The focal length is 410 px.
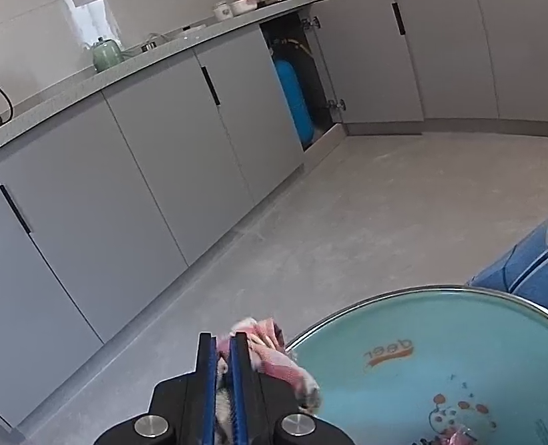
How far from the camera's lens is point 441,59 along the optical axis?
1690mm

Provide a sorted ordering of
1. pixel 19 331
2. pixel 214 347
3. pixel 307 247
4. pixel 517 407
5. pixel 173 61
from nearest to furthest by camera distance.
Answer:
pixel 214 347 < pixel 517 407 < pixel 19 331 < pixel 173 61 < pixel 307 247

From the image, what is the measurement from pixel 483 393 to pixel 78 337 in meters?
1.127

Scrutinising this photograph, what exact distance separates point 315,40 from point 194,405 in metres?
2.152

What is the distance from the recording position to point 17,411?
936 mm

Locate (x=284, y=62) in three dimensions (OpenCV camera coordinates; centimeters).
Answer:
(6.9, -80.0, 196.0)

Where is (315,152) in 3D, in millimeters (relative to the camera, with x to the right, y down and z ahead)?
(210, -349, 2036)

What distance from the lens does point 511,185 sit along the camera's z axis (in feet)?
4.579

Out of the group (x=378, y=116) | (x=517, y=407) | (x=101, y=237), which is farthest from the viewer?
(x=378, y=116)

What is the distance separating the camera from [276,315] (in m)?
1.206

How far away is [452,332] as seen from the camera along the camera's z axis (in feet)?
0.898

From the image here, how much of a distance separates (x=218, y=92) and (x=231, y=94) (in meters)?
0.068

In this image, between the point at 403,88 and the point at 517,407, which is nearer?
the point at 517,407

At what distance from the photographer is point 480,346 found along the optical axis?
0.264 m

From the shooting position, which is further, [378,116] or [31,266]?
[378,116]

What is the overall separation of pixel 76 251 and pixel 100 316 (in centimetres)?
22.2

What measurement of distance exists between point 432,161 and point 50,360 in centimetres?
165.8

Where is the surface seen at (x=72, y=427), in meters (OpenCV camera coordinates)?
(-0.572, 0.600, 0.986)

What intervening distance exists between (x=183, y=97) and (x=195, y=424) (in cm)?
135.6

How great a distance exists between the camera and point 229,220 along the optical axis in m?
1.552

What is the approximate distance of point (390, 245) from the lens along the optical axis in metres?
1.336

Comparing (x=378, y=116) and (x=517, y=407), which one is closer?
(x=517, y=407)

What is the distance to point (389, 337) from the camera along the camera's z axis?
0.956 ft
